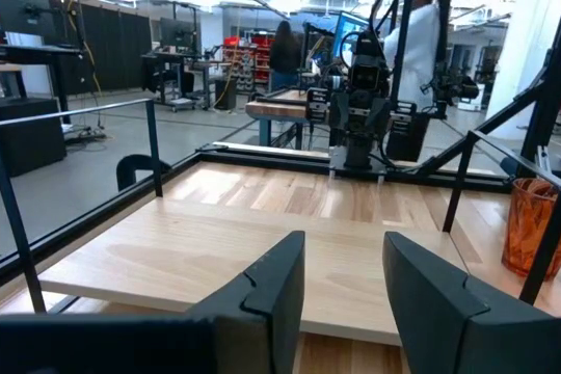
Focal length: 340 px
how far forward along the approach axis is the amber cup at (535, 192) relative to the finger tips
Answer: 31.4 centimeters.
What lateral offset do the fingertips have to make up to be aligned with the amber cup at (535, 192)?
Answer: 27.2 centimeters right.
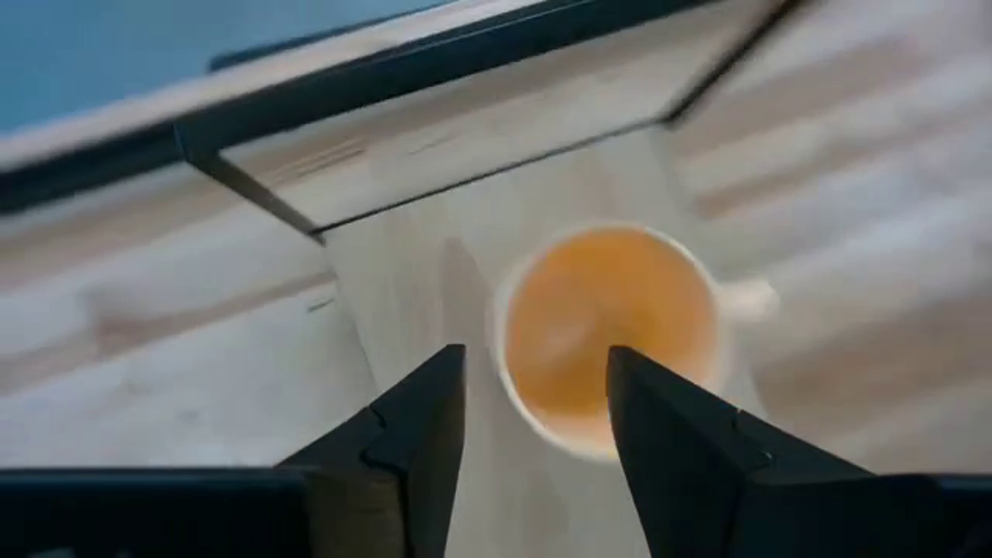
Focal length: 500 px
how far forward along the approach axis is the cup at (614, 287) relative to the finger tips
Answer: 9.9 centimeters.
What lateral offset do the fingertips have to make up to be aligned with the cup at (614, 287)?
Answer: 3.7 centimeters right.
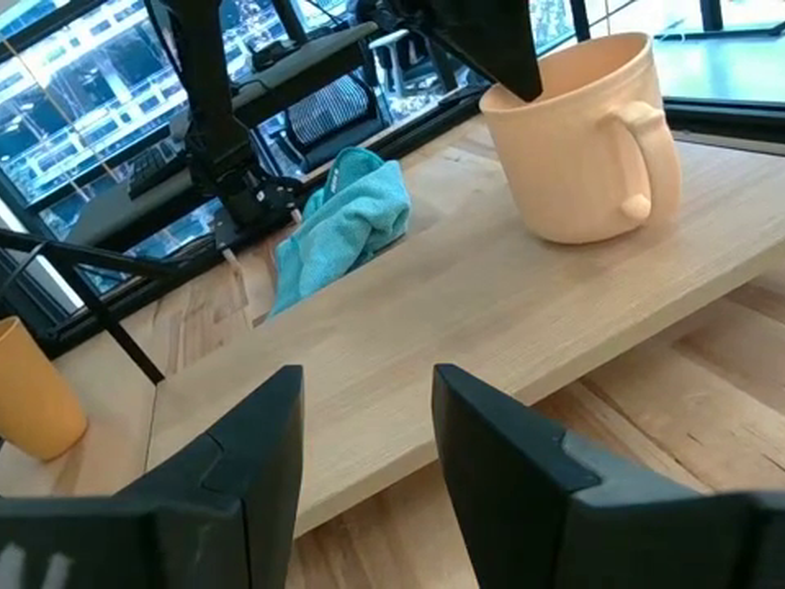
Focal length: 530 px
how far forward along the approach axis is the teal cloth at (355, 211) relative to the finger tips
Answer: 38.8 centimeters.
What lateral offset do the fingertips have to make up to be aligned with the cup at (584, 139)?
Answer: 11.5 centimeters right.
